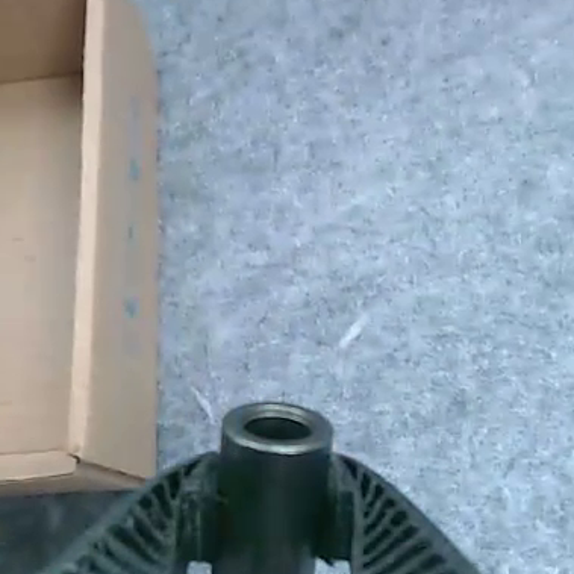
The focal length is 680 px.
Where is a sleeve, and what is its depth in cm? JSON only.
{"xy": [268, 532], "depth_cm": 11.5}
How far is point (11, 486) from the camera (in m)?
0.181
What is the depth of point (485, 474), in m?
0.200
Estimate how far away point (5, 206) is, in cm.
23.8
